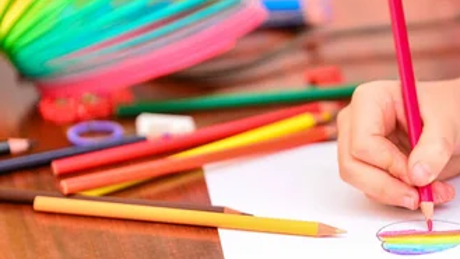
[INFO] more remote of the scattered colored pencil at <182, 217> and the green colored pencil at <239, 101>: the green colored pencil
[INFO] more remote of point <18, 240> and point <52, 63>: point <52, 63>
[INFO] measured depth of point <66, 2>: 1175 millimeters
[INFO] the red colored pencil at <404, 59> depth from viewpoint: 1029 millimeters
